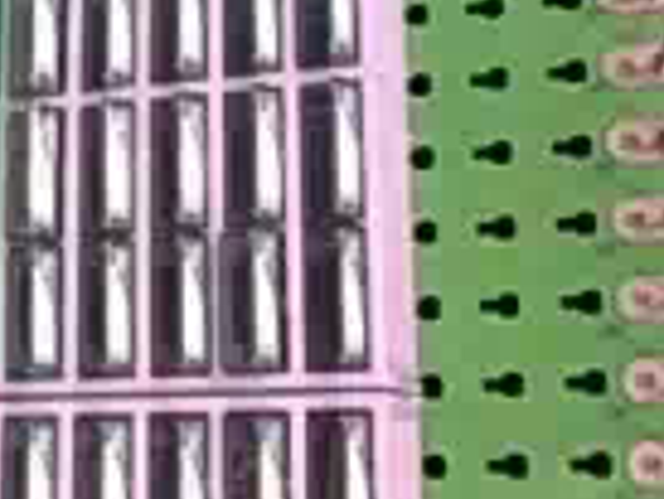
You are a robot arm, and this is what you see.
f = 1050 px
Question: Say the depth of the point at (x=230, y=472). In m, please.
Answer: Maybe 0.533m.

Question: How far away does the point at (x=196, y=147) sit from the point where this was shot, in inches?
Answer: I'd say 22.2in.

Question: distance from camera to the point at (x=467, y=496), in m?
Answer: Close to 0.660m.

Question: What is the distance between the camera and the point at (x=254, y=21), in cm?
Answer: I'd say 57.0cm.

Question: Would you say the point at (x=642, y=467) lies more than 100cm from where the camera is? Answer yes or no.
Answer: No

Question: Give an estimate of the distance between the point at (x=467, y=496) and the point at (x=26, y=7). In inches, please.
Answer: They're about 15.7in apart.

